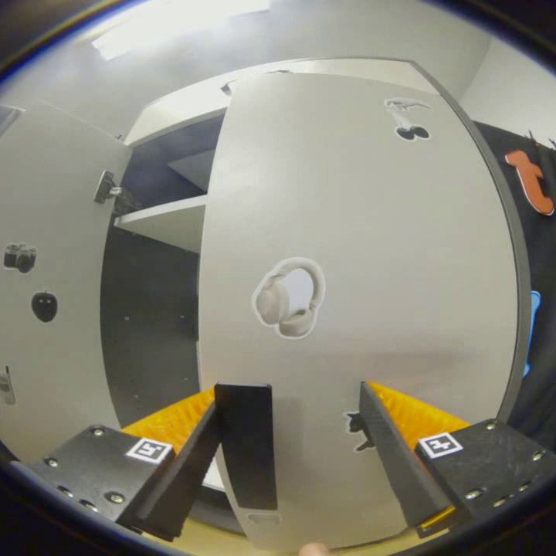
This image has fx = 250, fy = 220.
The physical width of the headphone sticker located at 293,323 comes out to 44 millimetres.
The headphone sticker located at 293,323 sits 156 millimetres from the camera.
